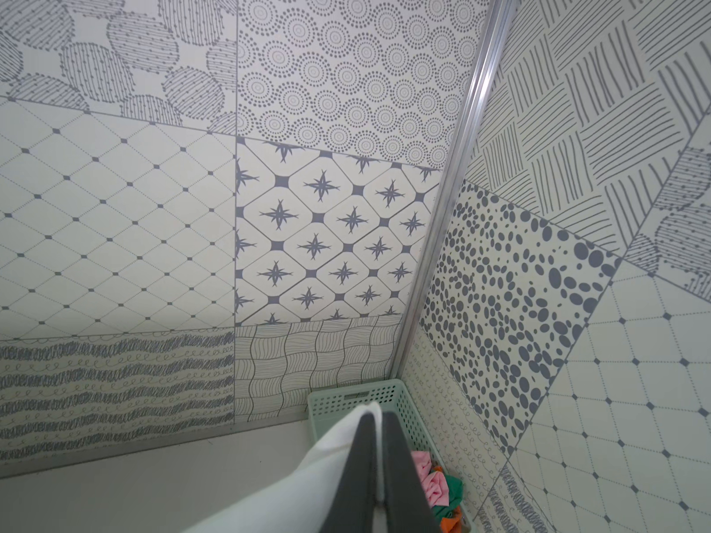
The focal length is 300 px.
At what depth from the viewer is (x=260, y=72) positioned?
1.425 ft

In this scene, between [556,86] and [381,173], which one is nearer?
[556,86]

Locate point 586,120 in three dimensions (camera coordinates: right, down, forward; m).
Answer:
(0.283, -0.167, 0.343)

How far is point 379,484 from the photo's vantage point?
82 mm

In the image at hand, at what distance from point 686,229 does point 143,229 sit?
67.5 cm

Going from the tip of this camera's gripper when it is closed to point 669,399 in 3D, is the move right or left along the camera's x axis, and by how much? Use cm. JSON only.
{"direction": "right", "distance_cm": 29.9}

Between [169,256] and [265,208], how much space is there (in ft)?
0.564

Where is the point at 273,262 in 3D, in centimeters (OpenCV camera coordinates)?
(-15.0, -0.7, 57.3)

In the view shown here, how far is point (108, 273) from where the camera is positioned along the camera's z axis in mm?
498

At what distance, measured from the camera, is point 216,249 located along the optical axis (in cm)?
53.1

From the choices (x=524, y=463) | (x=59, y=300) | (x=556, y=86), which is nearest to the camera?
(x=556, y=86)

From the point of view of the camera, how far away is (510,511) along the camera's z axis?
17.94 inches

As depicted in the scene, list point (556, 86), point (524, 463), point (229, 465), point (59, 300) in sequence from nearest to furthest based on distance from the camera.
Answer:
point (556, 86) → point (524, 463) → point (59, 300) → point (229, 465)

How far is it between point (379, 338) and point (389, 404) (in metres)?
0.193

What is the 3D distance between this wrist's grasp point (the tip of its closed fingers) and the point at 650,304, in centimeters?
35.0

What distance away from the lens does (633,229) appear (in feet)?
0.979

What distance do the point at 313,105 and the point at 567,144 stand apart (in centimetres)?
36.5

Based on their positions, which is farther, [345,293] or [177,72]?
[345,293]

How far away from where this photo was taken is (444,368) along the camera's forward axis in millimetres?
622

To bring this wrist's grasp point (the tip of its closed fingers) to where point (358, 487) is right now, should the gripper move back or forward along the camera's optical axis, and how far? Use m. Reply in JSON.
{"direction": "back", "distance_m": 0.029}

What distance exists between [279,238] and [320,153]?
16.0cm

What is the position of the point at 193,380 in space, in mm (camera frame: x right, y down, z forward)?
(-327, 217, 637)

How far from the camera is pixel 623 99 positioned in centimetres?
30.6

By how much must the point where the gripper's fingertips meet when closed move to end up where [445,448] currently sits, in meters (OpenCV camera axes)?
(0.184, 0.306, 0.522)

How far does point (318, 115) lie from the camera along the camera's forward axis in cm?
48.1

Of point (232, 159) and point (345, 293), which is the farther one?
point (345, 293)

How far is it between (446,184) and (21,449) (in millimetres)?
925
